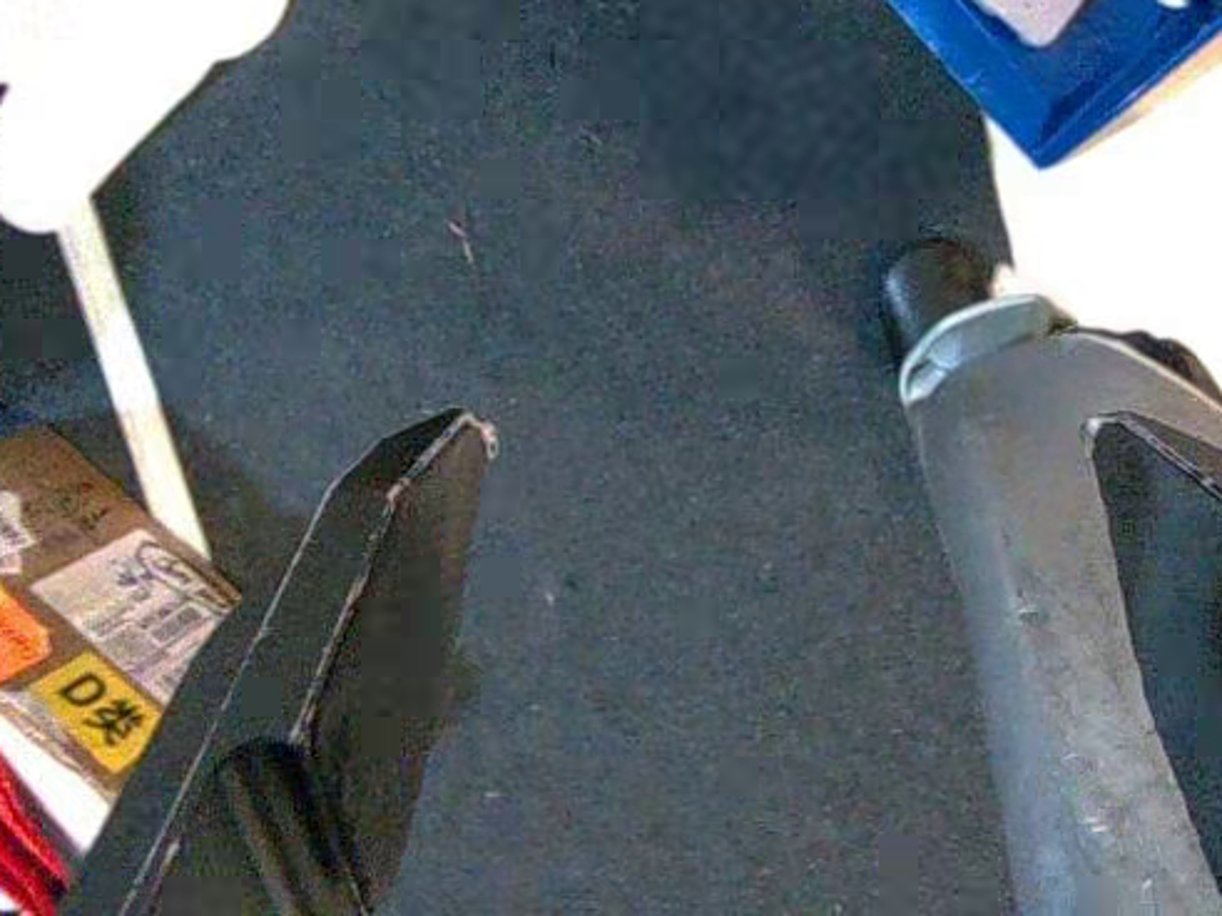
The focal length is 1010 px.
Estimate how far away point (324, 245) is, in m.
0.690
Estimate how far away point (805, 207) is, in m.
0.634
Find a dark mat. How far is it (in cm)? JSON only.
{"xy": [598, 217], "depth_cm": 65.5}
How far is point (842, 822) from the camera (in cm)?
70.0
